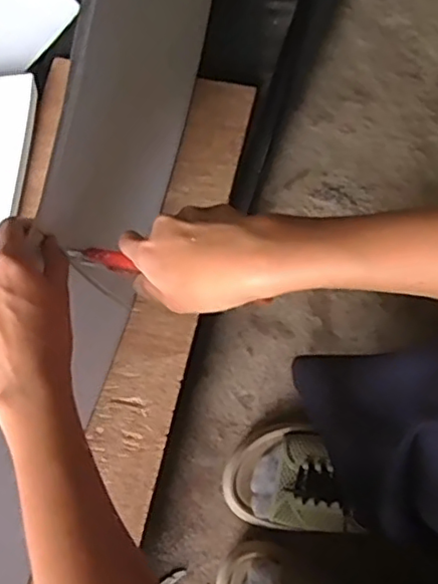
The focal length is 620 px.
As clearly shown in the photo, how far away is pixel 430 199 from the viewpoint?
71.3cm

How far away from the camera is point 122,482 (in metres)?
0.559

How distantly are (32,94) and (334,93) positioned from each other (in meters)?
0.343

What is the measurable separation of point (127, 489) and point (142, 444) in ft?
0.141

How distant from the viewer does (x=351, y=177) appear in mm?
715

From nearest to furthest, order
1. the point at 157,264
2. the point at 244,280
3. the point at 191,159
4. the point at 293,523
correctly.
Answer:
the point at 244,280, the point at 157,264, the point at 293,523, the point at 191,159

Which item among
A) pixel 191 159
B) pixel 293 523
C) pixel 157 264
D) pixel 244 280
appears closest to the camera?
pixel 244 280

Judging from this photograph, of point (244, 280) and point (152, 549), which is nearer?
point (244, 280)

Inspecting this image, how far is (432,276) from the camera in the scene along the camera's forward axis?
12.15 inches

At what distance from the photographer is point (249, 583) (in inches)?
22.46

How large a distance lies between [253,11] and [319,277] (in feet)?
1.525

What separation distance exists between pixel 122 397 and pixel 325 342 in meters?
0.228

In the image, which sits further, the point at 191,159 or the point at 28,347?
the point at 191,159

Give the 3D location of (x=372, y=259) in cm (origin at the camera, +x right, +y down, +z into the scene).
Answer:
(7.6, -1.5, 31.3)

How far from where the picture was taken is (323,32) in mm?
753

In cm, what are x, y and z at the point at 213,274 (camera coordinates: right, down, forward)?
(-0.3, -0.9, 34.8)

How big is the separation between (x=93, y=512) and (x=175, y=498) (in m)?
0.334

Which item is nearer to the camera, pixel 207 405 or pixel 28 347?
pixel 28 347

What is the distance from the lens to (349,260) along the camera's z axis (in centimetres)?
31.6

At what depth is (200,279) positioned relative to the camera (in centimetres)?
35.4

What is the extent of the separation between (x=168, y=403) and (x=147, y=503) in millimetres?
93

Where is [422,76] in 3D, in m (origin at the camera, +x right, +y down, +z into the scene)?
(0.238, -0.249, 0.752)

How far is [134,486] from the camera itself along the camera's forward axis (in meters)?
0.558
